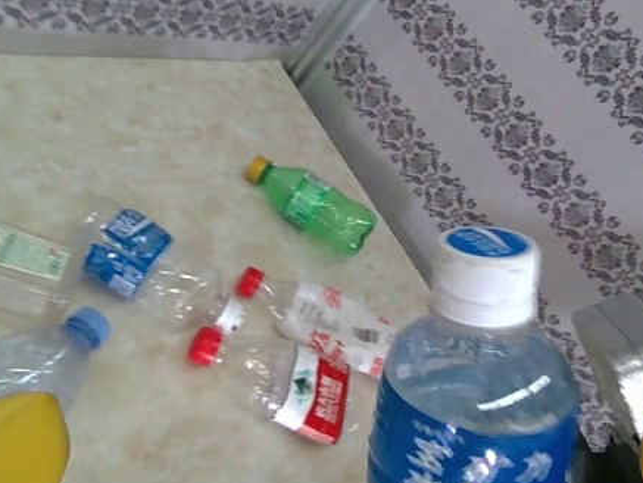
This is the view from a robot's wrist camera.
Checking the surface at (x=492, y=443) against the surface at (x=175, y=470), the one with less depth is the surface at (x=492, y=443).
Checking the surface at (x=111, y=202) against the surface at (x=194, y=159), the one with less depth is the surface at (x=111, y=202).
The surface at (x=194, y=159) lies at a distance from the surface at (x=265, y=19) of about 24 cm.
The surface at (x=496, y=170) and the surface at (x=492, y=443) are 60 cm apart.
